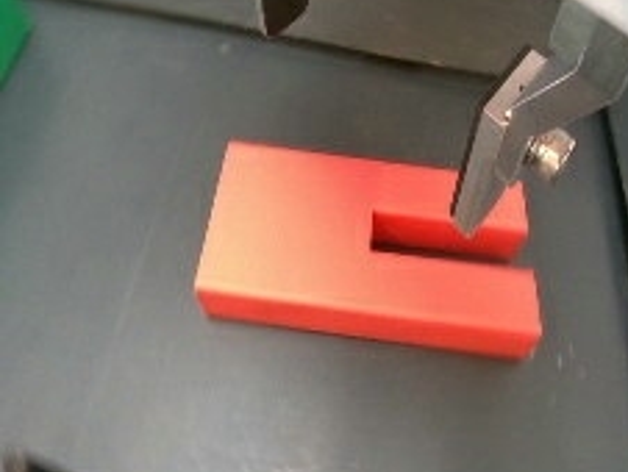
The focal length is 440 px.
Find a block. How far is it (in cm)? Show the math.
Location: (295, 237)
Endpoints: (209, 227), (528, 271)
Apparent size = sqrt((528 - 209)^2 + (271 - 227)^2) = 322 px
True size: about 14.7 cm
Depth = focal length * true size / apparent size = 440 * 14.7 / 322 = 20.1 cm
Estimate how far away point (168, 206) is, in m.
0.232
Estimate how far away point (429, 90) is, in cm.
27.8
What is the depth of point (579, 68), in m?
0.096
